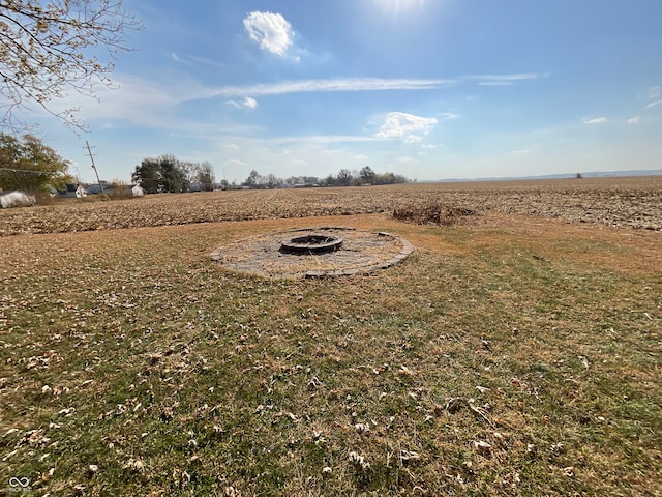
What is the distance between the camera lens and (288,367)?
3.54 metres

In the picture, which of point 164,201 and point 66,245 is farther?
point 164,201

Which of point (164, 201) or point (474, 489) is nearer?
point (474, 489)

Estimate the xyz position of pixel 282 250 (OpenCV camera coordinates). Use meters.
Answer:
(-1.54, 0.05, 8.80)

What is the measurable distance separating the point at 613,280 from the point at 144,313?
9512mm

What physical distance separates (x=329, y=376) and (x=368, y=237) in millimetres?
7248

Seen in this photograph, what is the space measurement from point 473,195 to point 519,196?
5.45m

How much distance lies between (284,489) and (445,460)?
134 centimetres

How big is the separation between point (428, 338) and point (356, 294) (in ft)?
5.86

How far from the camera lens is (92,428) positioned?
2721 millimetres

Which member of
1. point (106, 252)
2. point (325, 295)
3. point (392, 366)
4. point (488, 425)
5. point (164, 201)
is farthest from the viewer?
point (164, 201)

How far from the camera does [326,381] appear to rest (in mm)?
3271

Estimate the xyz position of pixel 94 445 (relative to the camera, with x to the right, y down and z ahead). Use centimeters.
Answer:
(-217, 181, 253)

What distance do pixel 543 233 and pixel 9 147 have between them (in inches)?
2673

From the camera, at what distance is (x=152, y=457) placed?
7.96ft

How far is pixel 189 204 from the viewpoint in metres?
30.8

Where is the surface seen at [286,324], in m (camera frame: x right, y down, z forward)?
(-0.75, 1.26, 4.56)

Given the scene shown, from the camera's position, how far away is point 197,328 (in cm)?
453

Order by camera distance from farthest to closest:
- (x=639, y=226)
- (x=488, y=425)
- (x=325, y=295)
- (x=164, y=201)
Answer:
(x=164, y=201), (x=639, y=226), (x=325, y=295), (x=488, y=425)

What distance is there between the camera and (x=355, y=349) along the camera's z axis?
3854mm

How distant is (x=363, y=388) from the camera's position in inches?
124

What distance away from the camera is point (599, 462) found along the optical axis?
2.23 metres
